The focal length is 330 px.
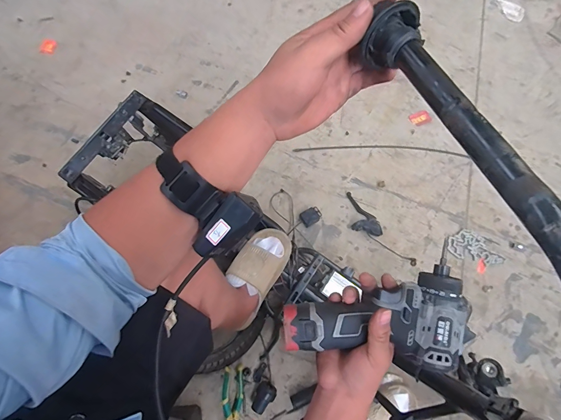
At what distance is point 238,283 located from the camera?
78.4 centimetres

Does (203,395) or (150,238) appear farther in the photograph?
(203,395)

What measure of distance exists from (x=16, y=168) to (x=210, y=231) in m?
1.109

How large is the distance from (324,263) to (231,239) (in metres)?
0.630

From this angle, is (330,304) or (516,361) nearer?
(330,304)

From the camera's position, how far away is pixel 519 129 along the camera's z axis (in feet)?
3.784

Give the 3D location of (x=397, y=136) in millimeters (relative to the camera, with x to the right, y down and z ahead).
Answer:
(407, -257, 1150)

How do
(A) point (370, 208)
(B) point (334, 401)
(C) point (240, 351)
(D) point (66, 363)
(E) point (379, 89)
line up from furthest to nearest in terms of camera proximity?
(E) point (379, 89) > (A) point (370, 208) > (C) point (240, 351) > (B) point (334, 401) > (D) point (66, 363)

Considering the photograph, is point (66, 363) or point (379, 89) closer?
point (66, 363)

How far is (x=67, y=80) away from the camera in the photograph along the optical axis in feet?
3.892

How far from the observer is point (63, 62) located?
1.196 m

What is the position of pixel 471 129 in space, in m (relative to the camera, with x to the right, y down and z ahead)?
(0.126, -0.053, 0.217)

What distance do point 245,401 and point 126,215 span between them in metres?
0.763

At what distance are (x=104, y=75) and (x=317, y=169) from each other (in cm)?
85.0

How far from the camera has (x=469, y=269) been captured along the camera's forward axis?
39.28 inches

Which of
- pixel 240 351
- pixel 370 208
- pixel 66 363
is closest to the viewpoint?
pixel 66 363

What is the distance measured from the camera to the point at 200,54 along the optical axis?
1311 mm

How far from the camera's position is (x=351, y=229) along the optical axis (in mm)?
1036

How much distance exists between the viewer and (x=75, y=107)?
3.811ft

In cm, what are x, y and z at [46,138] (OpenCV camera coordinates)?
(-78.2, -24.0, 110.3)

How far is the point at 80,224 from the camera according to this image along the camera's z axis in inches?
11.93

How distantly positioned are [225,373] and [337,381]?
58.6cm

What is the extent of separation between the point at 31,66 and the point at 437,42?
4.942 ft
